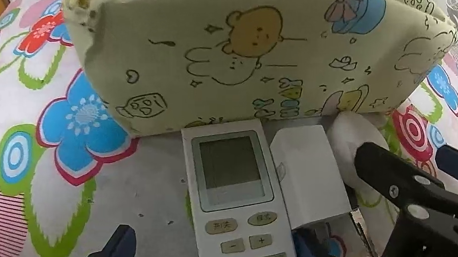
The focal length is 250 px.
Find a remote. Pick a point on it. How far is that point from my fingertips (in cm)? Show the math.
Where the fingertips would meet: at (210, 227), depth ~ 13.1 cm
Remote: at (240, 231), depth ~ 10.6 cm
Forward = object depth - fingertip depth = 10.6 - 13.1 = -2.5 cm
Right of the fingertips ~ 1.3 cm
Down from the fingertips ~ -0.4 cm
Distance = sqrt(forward**2 + right**2 + down**2) = sqrt((-2.5)**2 + 1.3**2 + (-0.4)**2) = 2.8 cm
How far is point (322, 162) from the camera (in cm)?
10.5
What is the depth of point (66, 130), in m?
0.15
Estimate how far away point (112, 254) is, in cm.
8.4
